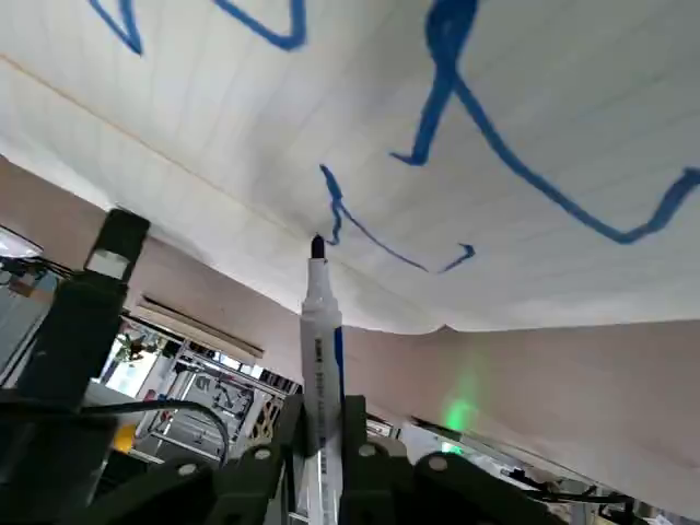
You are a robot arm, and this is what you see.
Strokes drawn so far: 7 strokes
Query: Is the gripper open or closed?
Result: Closed around an object
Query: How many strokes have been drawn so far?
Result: 7 strokes have been drawn so far.
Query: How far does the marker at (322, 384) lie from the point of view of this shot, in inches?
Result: 5.4 inches
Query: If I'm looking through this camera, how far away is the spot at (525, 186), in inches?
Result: 3.3 inches
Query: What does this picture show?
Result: A robot gripper holds an uncapped marker with its tip near a pale surface that has blue lines drawn on it, with a cluttered room in the background.
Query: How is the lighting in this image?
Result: The light is uneven, with the gripper dark, some bright spots in the background and a green glow on the right.
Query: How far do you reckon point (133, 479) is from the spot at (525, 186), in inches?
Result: 4.3 inches
